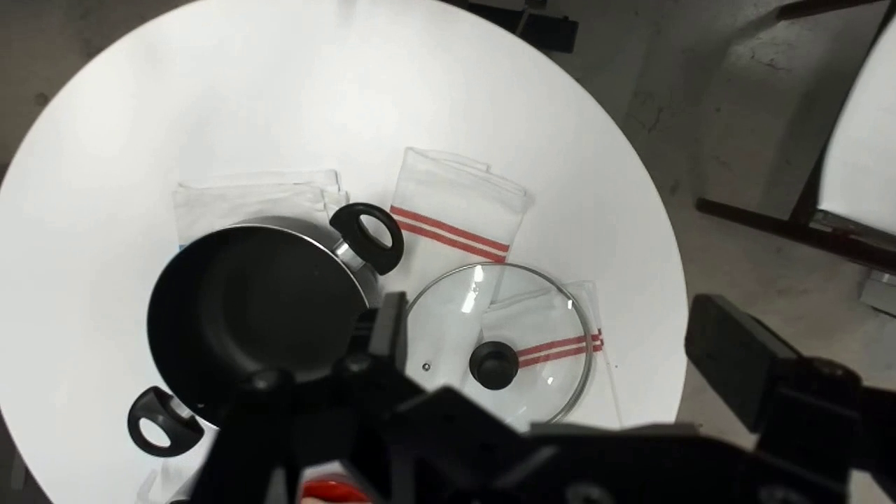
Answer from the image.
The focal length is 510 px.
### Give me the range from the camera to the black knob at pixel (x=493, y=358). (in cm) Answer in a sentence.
From where the picture was taken, the black knob at pixel (x=493, y=358) is about 61.8 cm away.

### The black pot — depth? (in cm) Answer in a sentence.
The z-distance from the camera to the black pot is 65.0 cm.

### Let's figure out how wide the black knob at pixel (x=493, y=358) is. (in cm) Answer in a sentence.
In reality, the black knob at pixel (x=493, y=358) is 5.7 cm wide.

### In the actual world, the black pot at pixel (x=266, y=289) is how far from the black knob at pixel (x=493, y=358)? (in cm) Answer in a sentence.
The 3D distance between the black pot at pixel (x=266, y=289) and the black knob at pixel (x=493, y=358) comes to 29.7 cm.

